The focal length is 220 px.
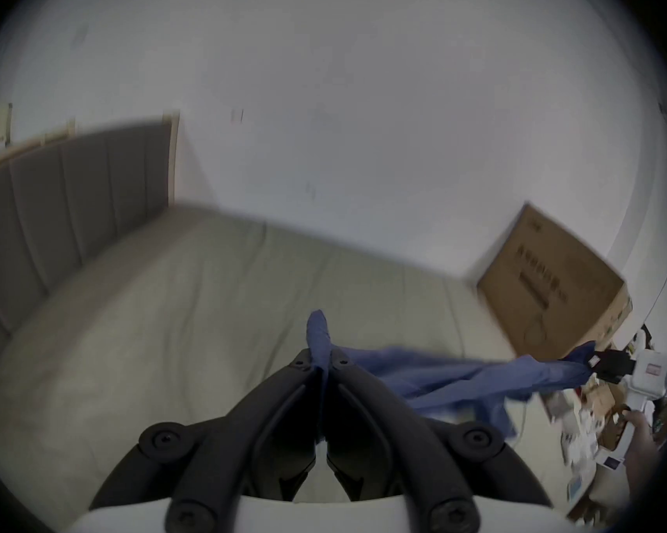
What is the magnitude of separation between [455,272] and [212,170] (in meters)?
1.158

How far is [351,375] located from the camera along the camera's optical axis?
0.083m

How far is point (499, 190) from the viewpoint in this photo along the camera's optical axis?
73.3cm

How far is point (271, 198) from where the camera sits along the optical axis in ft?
2.611

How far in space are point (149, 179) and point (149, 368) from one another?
2.200 feet

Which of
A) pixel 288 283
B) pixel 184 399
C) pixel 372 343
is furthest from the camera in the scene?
pixel 288 283

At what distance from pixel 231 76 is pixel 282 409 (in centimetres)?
90.7

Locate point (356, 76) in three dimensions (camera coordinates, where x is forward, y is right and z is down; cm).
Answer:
(54.5, 8.6, -61.4)

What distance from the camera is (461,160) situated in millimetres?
684

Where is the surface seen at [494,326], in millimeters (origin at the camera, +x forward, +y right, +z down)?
(724, 646, 244)

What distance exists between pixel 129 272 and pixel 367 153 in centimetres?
79.9

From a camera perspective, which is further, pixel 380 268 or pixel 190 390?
pixel 380 268

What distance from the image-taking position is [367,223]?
0.850 m

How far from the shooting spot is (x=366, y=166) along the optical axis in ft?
2.374

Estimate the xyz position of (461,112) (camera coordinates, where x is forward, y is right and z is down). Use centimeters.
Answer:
(58.1, 46.7, -54.2)

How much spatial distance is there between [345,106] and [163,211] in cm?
74.0

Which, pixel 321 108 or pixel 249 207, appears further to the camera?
pixel 249 207

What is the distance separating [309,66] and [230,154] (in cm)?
42.6

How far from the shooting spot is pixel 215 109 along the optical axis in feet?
1.931

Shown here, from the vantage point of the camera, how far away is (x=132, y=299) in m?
0.340

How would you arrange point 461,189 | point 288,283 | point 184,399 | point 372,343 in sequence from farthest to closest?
point 461,189, point 288,283, point 372,343, point 184,399

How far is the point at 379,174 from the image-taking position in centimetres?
73.9

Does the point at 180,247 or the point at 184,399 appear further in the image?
the point at 180,247
